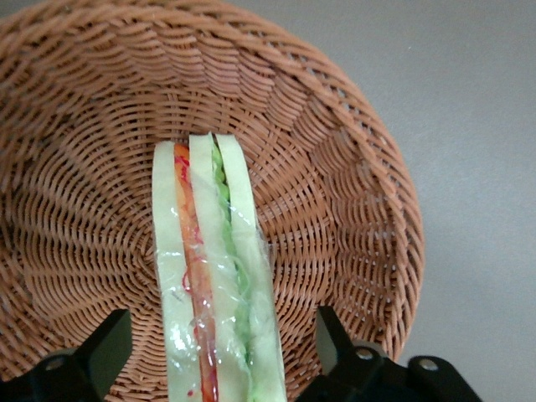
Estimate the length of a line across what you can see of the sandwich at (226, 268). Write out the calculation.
Actual span ≈ 5.0 cm
Edges: (158, 275), (269, 265)
Span in the image = √((269 - 158)² + (275 - 265)²) = 111 px
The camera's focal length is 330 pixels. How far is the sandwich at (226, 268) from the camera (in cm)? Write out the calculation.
Distance = focal length × actual span / span in the image = 330 × 5.0 / 111 = 14.9 cm
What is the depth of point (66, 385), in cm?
9.2
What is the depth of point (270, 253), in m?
0.216
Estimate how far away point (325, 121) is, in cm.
17.0
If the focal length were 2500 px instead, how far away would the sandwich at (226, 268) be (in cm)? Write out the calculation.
Distance = focal length × actual span / span in the image = 2500 × 5.0 / 111 = 112.6 cm
